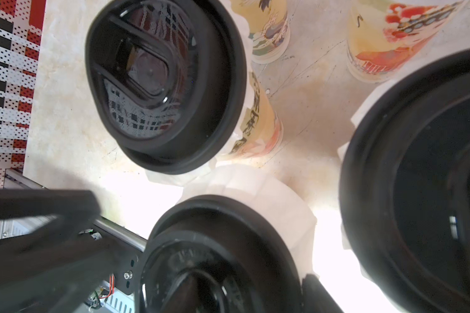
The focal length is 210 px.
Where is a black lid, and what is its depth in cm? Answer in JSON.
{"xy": [166, 66], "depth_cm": 9.9}
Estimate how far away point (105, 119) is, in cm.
11.1
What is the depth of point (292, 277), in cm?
8.8
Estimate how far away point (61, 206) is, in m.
0.093
